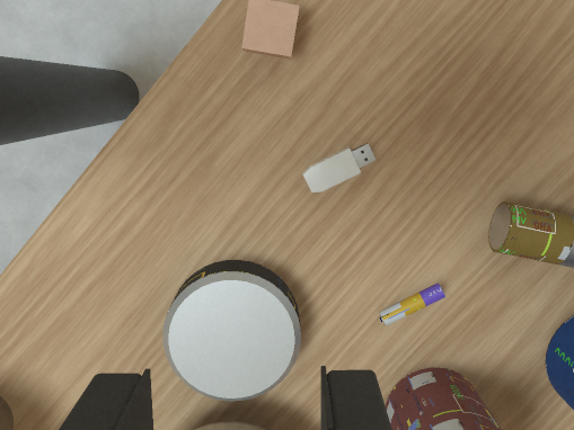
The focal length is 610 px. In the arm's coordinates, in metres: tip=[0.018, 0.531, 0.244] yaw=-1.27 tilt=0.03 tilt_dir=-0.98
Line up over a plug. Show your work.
Plug: pixel (337, 168)
Going straight down, the gripper lands at: (262, 178)
Error right in the picture: about 0.047 m
Error up in the picture: about 0.007 m
Picture right, in the arm's axes = (cos(yaw), sin(yaw)) = (cos(-1.27), sin(-1.27)) = (0.296, -0.955)
Picture up, in the arm's axes = (-sin(yaw), cos(yaw)) = (0.955, 0.296)
Move = error right * picture right + error up * picture up = 0.047 * (0.296, -0.955) + 0.007 * (0.955, 0.296) = (0.021, -0.043) m
Goal = tip + move = (0.018, 0.531) + (0.021, -0.043) = (0.039, 0.488) m
Distance to move = sqrt(0.021^2 + (-0.043)^2) = 0.048 m
Lined up before moving (within 0.02 m)? 0.048 >= 0.02, so no
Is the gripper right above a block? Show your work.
Block: pixel (270, 27)
Going straight down, the gripper lands at: (262, 178)
Error right in the picture: about 0.006 m
Error up in the picture: about 0.090 m
Picture right, in the arm's axes = (cos(yaw), sin(yaw)) = (cos(-1.27), sin(-1.27)) = (0.296, -0.955)
Picture up, in the arm's axes = (-sin(yaw), cos(yaw)) = (0.955, 0.296)
Move = error right * picture right + error up * picture up = 0.006 * (0.296, -0.955) + 0.090 * (0.955, 0.296) = (0.088, 0.021) m
Goal = tip + move = (0.018, 0.531) + (0.088, 0.021) = (0.106, 0.552) m
Distance to move = sqrt(0.088^2 + 0.021^2) = 0.090 m
Lined up (within 0.02 m)? 0.090 >= 0.02, so no
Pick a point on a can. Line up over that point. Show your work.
Can: pixel (232, 331)
Going straight down, the gripper lands at: (262, 178)
Error right in the picture: about -0.018 m
Error up in the picture: about -0.090 m
Picture right, in the arm's axes = (cos(yaw), sin(yaw)) = (cos(-1.27), sin(-1.27)) = (0.296, -0.955)
Picture up, in the arm's axes = (-sin(yaw), cos(yaw)) = (0.955, 0.296)
Move = error right * picture right + error up * picture up = -0.018 * (0.296, -0.955) + (-0.090) * (0.955, 0.296) = (-0.091, -0.009) m
Goal = tip + move = (0.018, 0.531) + (-0.091, -0.009) = (-0.073, 0.522) m
Distance to move = sqrt((-0.091)^2 + (-0.009)^2) = 0.091 m
Lined up before moving (within 0.02 m)? 0.091 >= 0.02, so no
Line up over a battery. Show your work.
Battery: pixel (412, 304)
Going straight down, the gripper lands at: (262, 178)
Error right in the picture: about 0.097 m
Error up in the picture: about -0.082 m
Picture right, in the arm's axes = (cos(yaw), sin(yaw)) = (cos(-1.27), sin(-1.27)) = (0.296, -0.955)
Picture up, in the arm's axes = (-sin(yaw), cos(yaw)) = (0.955, 0.296)
Move = error right * picture right + error up * picture up = 0.097 * (0.296, -0.955) + (-0.082) * (0.955, 0.296) = (-0.050, -0.117) m
Goal = tip + move = (0.018, 0.531) + (-0.050, -0.117) = (-0.032, 0.414) m
Distance to move = sqrt((-0.050)^2 + (-0.117)^2) = 0.127 m
Lined up before moving (within 0.02 m)? 0.127 >= 0.02, so no
